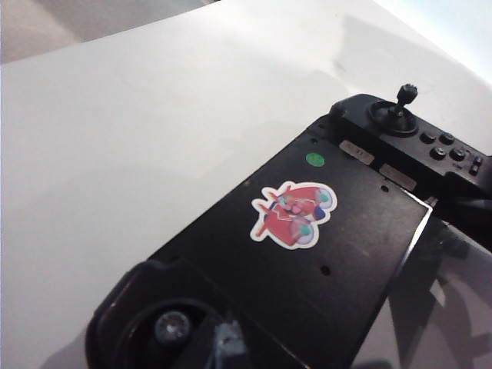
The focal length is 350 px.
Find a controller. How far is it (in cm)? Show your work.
Position in the image: (277, 280)
Edges: (232, 190), (359, 347)
Size in pixels = sqrt((359 - 232)^2 + (347 - 190)^2) = 202 px
Physical size ≈ 8.1 cm
Depth = focal length * physical size / size in pixels = 350 * 8.1 / 202 = 14.0 cm
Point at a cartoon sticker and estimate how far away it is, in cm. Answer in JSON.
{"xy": [293, 211], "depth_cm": 16.1}
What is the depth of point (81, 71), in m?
0.208
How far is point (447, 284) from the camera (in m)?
0.201
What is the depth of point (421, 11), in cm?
39.8
